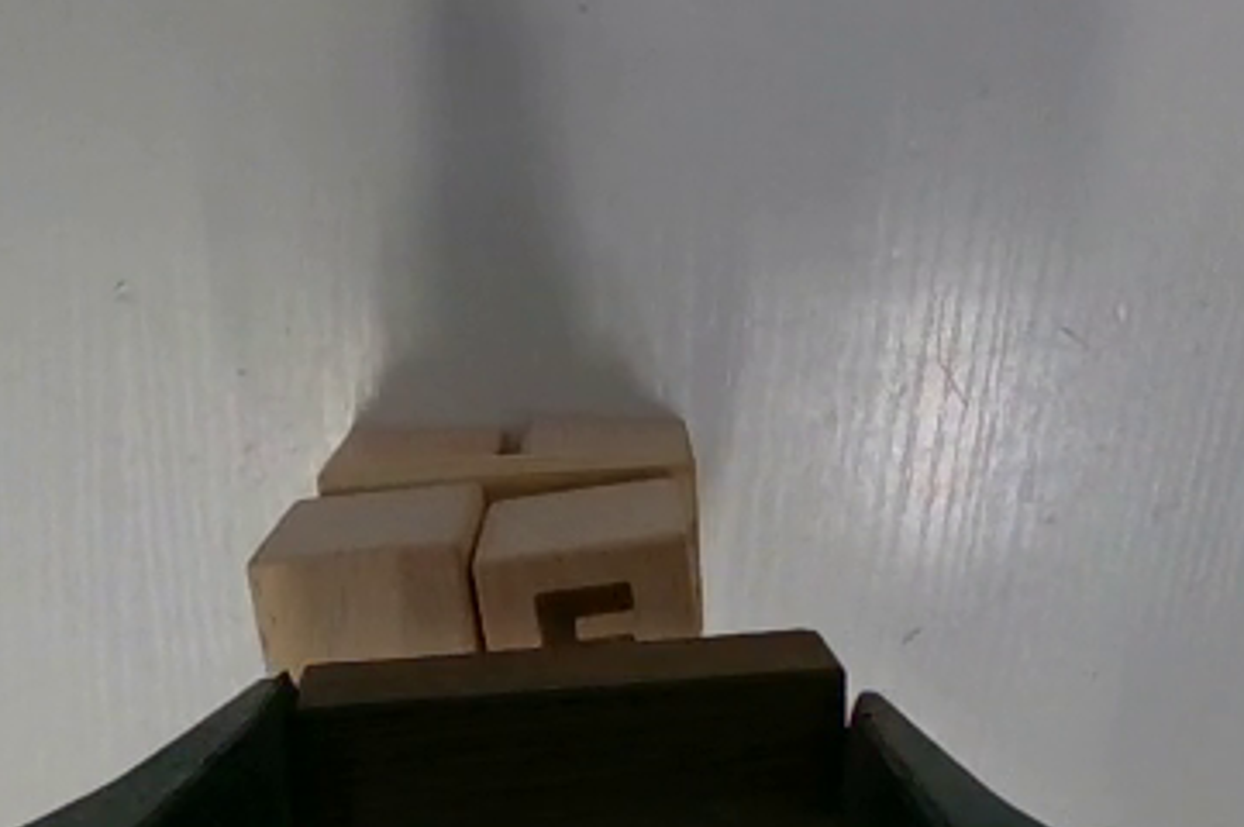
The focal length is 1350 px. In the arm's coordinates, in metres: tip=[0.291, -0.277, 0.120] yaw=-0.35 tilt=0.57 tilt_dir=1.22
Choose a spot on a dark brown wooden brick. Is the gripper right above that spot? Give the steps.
Dark brown wooden brick: pixel (580, 787)
Going straight down, the gripper lands at: (572, 716)
Offset right in the image ≈ 0.001 m
Offset up in the image ≈ -0.005 m
Image right, in the arm's axes = (cos(yaw), sin(yaw)) = (cos(-0.35), sin(-0.35)) = (0.939, -0.343)
Image up, in the arm's axes = (-sin(yaw), cos(yaw)) = (0.343, 0.939)
Move = offset right × image right + offset up × image up = 0.001 × (0.939, -0.343) + (-0.005) × (0.343, 0.939) = (-0.001, -0.005) m
New position = tip + move = (0.291, -0.277) + (-0.001, -0.005) = (0.290, -0.282) m
Length of the move = √((-0.001)² + (-0.005)²) = 0.005 m
Lined up (within 0.02 m)? 0.005 < 0.02, so yes
